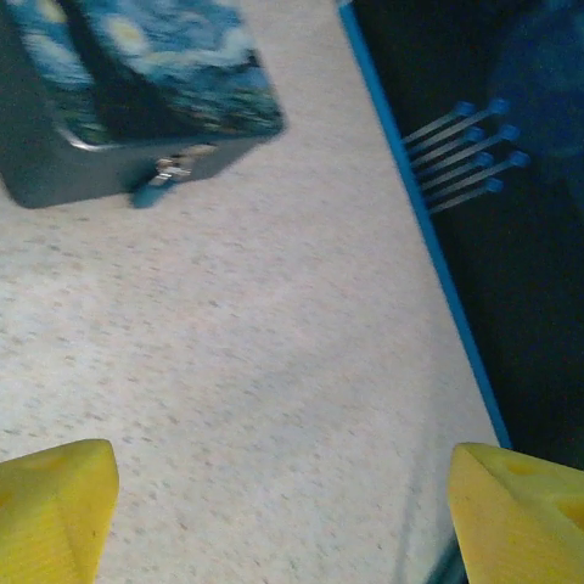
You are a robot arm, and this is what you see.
Is a rightward sweep from the image centre the one that risks meeting the padlock near [168, 174]? Format: JSON
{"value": "no"}
Which side of the padlock near [168, 174] is its near side to the gripper, left or right, as the camera sees it? Format: JSON
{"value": "right"}
